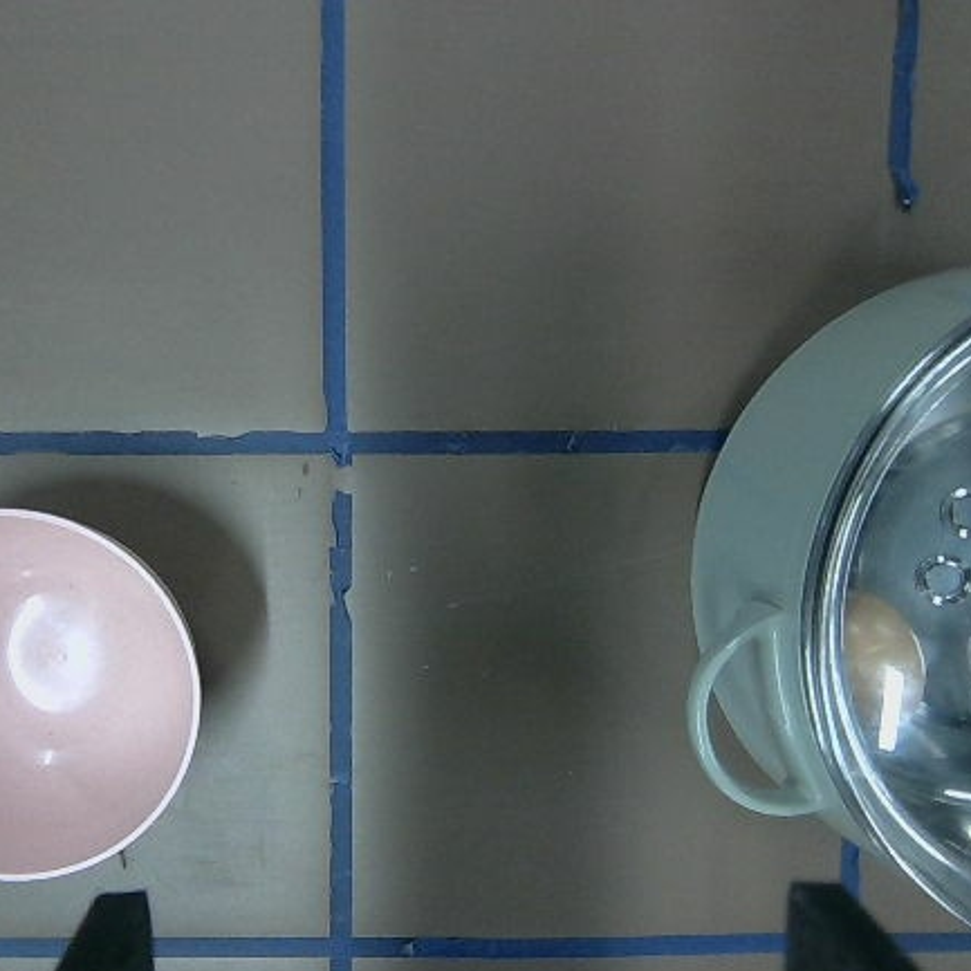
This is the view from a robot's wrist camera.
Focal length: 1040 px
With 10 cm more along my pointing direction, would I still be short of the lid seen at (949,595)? Yes
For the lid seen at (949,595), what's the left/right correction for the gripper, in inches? Best guess: 8.8 in to the right.
